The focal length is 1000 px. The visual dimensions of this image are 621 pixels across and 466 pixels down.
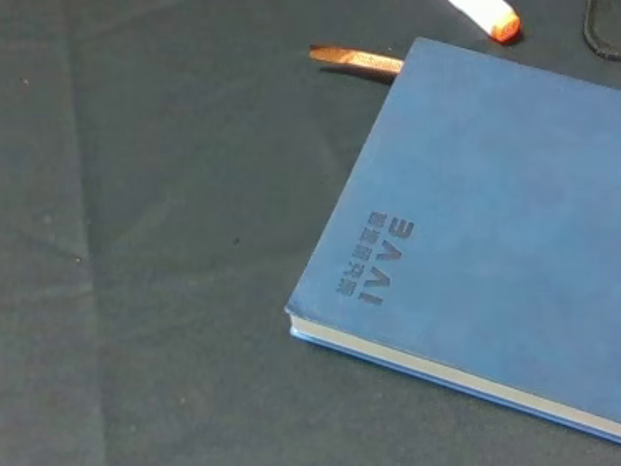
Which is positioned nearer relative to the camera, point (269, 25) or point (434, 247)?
point (434, 247)

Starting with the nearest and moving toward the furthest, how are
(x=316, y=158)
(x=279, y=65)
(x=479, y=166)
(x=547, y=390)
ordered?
1. (x=547, y=390)
2. (x=479, y=166)
3. (x=316, y=158)
4. (x=279, y=65)

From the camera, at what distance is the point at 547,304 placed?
368mm

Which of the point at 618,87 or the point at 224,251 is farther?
the point at 618,87

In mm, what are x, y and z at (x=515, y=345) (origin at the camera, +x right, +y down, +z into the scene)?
(74, 41, 360)

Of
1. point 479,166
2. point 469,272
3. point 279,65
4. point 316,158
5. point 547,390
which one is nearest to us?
point 547,390

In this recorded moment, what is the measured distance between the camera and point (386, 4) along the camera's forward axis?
48.1 cm

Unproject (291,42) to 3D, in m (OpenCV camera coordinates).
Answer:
(-0.009, -0.089, 0.472)

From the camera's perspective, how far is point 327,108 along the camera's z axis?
449 millimetres

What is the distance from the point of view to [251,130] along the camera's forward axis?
0.45 meters

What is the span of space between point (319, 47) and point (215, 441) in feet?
0.64

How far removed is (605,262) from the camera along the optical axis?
0.38 m

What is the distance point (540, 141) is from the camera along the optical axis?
1.345 feet

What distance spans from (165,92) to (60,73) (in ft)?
0.16

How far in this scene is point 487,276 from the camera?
0.38m

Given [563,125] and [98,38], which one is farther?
[98,38]

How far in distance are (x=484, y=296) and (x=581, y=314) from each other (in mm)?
36

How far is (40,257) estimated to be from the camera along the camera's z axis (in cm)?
41.6

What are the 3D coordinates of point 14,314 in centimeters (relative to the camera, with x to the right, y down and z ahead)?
(-11.5, 3.2, 40.3)

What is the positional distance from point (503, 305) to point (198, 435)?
0.399 feet

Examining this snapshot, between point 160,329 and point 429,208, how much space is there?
0.12 metres

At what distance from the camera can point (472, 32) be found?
1.532 feet

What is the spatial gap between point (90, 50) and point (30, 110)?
1.61 inches
